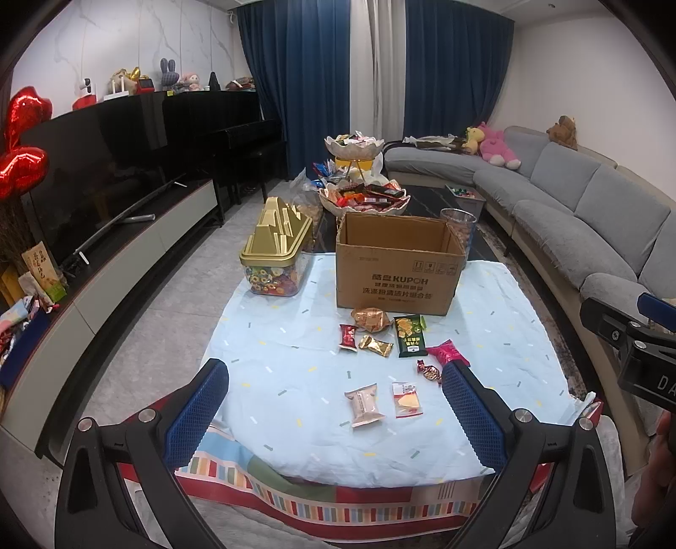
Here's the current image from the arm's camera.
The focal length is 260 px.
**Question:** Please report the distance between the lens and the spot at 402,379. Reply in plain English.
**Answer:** 40.4 cm or so.

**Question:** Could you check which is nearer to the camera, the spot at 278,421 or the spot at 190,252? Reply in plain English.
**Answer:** Pretty sure it's the spot at 278,421.

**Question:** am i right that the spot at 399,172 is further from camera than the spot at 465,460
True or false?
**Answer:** True.

